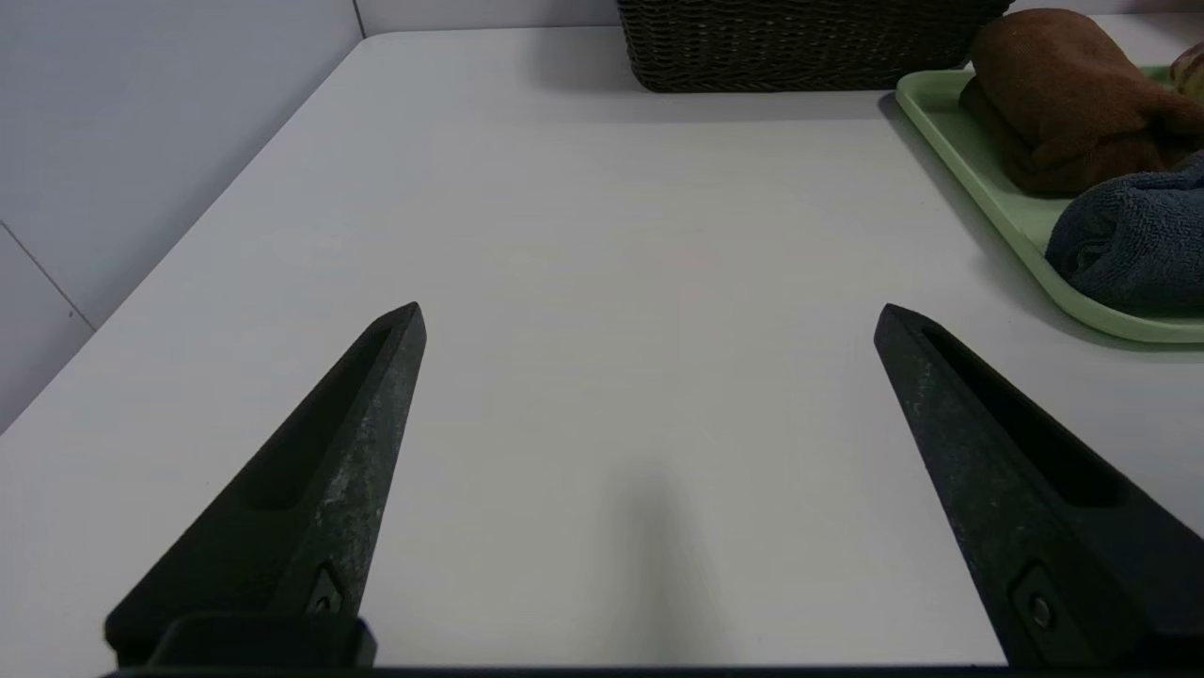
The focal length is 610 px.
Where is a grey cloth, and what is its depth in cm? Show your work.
Location: (1126, 238)
Opposite edges: (1124, 176), (1124, 307)
Size in pixels = 307 − 176 = 131 px
Real size ≈ 5.2 cm
Depth = focal length × real size ÷ size in pixels = 610 × 5.2 ÷ 131 = 24.2 cm
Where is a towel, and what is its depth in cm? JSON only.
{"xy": [1085, 123], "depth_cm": 29.4}
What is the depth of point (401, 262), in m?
0.31
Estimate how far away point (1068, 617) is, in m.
0.07
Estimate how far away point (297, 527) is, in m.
0.07
